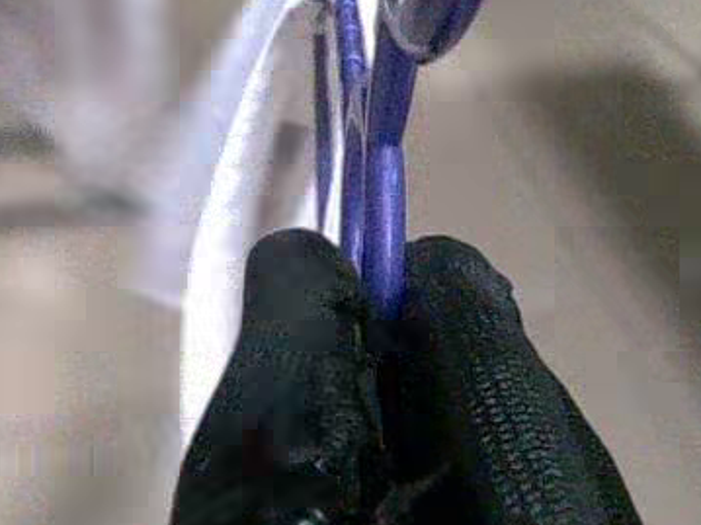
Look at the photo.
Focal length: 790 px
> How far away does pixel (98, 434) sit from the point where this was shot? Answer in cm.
83.0 centimeters
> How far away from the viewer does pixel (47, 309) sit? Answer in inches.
35.2 inches
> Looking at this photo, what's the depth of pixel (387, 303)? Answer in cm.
8.3 centimeters
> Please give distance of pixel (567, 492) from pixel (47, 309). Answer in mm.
909 millimeters
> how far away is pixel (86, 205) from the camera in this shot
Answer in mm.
975 millimeters
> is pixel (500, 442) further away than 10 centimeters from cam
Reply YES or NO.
NO
